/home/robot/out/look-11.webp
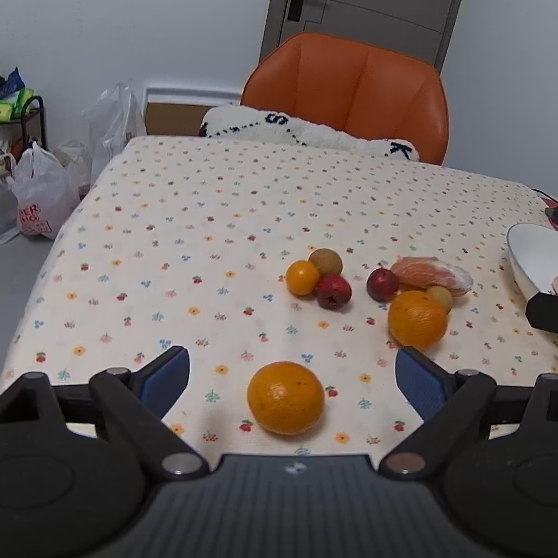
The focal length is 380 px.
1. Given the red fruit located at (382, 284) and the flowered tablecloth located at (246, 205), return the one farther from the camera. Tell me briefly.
It's the flowered tablecloth.
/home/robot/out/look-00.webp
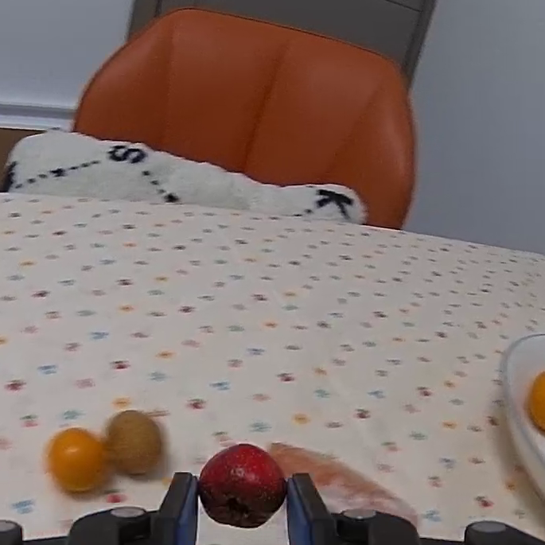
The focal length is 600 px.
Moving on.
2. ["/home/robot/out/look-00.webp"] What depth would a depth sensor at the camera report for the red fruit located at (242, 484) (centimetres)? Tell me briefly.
Roughly 15.0 centimetres from the viewpoint.
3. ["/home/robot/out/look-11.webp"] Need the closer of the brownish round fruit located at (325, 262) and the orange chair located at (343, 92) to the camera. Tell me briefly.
The closer one is the brownish round fruit.
